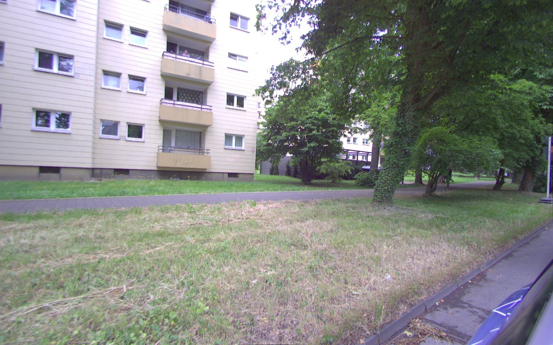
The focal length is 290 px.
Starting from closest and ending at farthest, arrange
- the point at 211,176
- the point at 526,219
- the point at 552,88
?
the point at 526,219
the point at 552,88
the point at 211,176

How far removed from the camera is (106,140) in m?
15.7

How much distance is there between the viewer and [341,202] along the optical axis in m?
10.2

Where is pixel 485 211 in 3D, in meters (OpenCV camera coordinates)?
(6.41, 1.24, 8.62)

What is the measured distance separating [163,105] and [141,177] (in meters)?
4.18

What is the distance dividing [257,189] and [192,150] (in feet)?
25.7

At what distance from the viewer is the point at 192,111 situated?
1719 cm

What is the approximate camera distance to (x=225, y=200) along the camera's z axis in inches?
334

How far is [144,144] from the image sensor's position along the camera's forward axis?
54.7 feet

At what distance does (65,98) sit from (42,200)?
7.80 metres

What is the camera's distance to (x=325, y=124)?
1757cm

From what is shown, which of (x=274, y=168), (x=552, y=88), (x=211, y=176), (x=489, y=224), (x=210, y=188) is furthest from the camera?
(x=274, y=168)

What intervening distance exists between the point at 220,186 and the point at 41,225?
9589 mm

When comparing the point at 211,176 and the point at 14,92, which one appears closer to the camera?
the point at 14,92

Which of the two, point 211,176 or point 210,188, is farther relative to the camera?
point 211,176

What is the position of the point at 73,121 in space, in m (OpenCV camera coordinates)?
(-9.57, -2.20, 13.72)

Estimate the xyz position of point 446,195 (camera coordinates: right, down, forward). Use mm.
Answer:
(8427, 1257, 13912)

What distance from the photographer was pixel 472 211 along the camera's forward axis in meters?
8.67

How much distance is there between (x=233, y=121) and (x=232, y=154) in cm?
217

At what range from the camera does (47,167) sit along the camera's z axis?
13481 mm

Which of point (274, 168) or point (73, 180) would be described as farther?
point (274, 168)

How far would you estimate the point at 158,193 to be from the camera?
1028cm

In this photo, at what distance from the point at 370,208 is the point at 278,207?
2685mm
